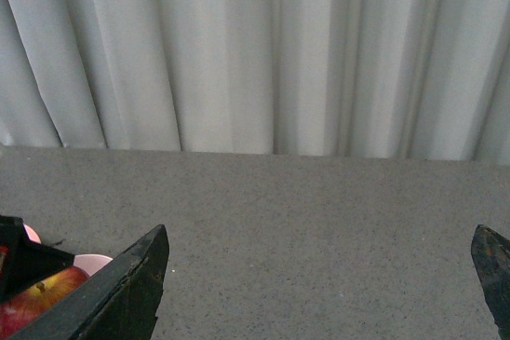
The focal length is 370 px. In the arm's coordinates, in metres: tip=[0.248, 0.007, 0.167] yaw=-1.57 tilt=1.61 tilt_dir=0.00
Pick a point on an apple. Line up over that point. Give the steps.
Apple: pixel (16, 313)
Going straight down, the gripper lands: below the picture
Error right in the picture ≈ -0.239 m
Error up in the picture ≈ 0.134 m
Picture right, in the arm's axes = (cos(yaw), sin(yaw)) = (cos(-1.57), sin(-1.57)) = (0.001, -1.000)
Picture up, in the arm's axes = (-sin(yaw), cos(yaw)) = (1.000, 0.001)
Move = error right × picture right + error up × picture up = -0.239 × (0.001, -1.000) + 0.134 × (1.000, 0.001) = (0.134, 0.239) m
New position = tip + move = (0.248, 0.007) + (0.134, 0.239) = (0.382, 0.246) m
Distance to move = √(0.134² + 0.239²) = 0.274 m
Lined up already (within 0.02 m)? 0.274 ≥ 0.02, so no
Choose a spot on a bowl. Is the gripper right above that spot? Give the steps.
Bowl: pixel (90, 262)
Going straight down, the gripper lands: below the picture
Error right in the picture ≈ -0.230 m
Error up in the picture ≈ 0.232 m
Picture right, in the arm's axes = (cos(yaw), sin(yaw)) = (cos(-1.57), sin(-1.57)) = (0.001, -1.000)
Picture up, in the arm's axes = (-sin(yaw), cos(yaw)) = (1.000, 0.001)
Move = error right × picture right + error up × picture up = -0.230 × (0.001, -1.000) + 0.232 × (1.000, 0.001) = (0.232, 0.230) m
New position = tip + move = (0.248, 0.007) + (0.232, 0.230) = (0.480, 0.237) m
Distance to move = √(0.232² + 0.230²) = 0.327 m
Lined up (within 0.02 m)? 0.327 ≥ 0.02, so no
